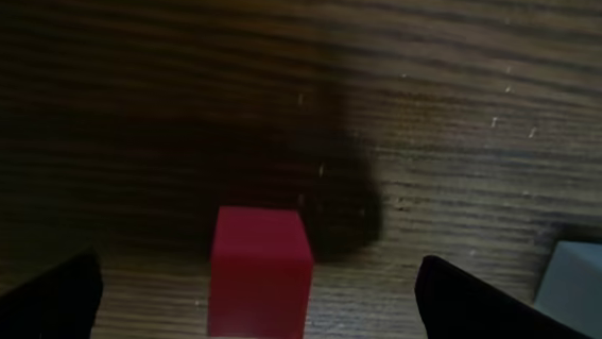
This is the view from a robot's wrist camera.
> the red cube at pixel (x=260, y=271) less than 1 in from the end effector fingertips
Yes.
